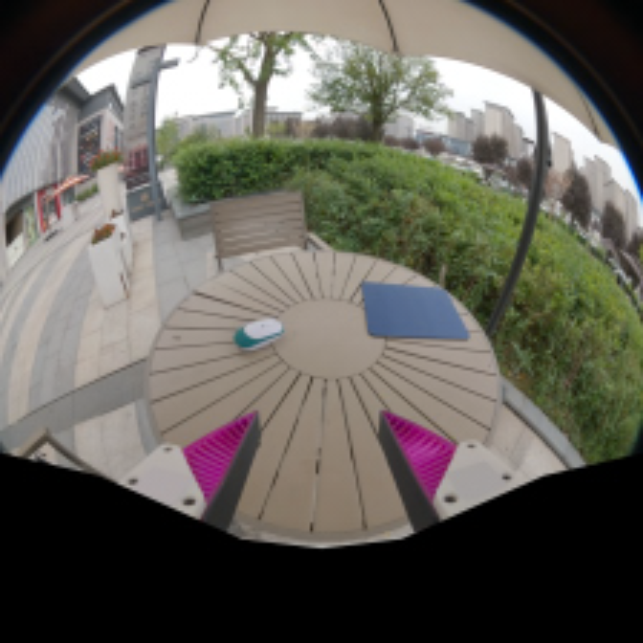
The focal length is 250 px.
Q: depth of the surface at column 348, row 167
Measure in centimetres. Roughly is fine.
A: 268 centimetres or so.
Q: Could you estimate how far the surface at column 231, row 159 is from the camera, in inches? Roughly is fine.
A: The depth is 103 inches.
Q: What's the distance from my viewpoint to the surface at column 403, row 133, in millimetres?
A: Approximately 4499 millimetres.
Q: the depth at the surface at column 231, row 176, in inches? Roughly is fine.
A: 109 inches or so.
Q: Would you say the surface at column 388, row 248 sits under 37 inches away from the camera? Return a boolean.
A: false
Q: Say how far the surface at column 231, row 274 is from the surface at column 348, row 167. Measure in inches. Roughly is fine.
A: Around 107 inches, point to point.
